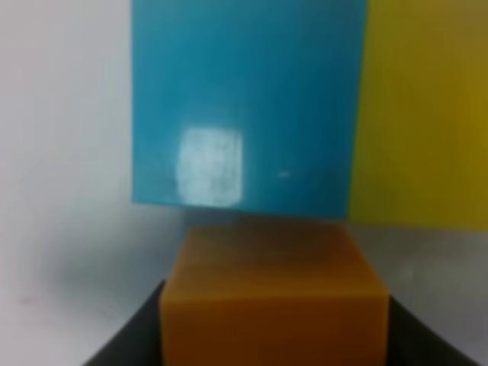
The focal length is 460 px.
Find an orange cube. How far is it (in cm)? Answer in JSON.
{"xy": [272, 293], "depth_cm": 9.1}
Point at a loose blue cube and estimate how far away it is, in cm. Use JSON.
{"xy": [244, 100], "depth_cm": 8.7}
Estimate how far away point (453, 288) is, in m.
0.128
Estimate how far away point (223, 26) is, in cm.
8.5
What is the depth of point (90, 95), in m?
0.127
